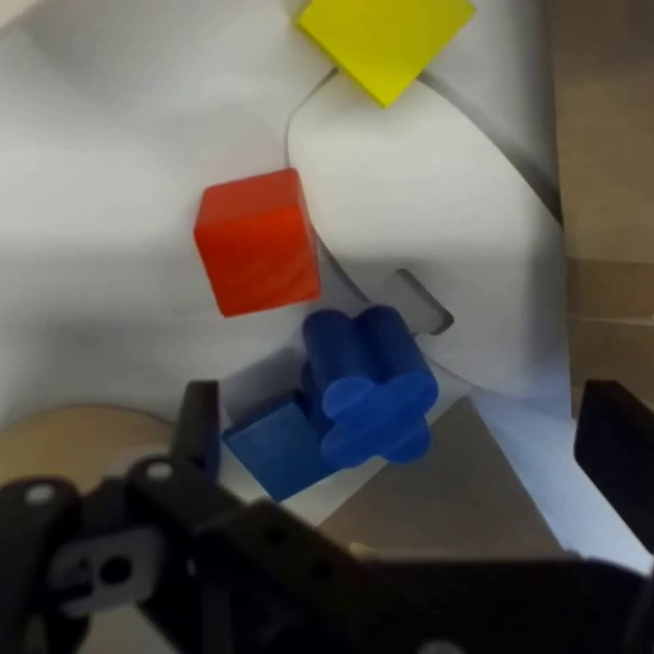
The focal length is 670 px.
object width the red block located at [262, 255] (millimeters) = 30
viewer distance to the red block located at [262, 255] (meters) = 0.18
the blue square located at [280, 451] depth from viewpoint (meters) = 0.23
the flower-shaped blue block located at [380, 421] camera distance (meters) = 0.19
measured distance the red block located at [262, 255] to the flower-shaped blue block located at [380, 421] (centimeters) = 6
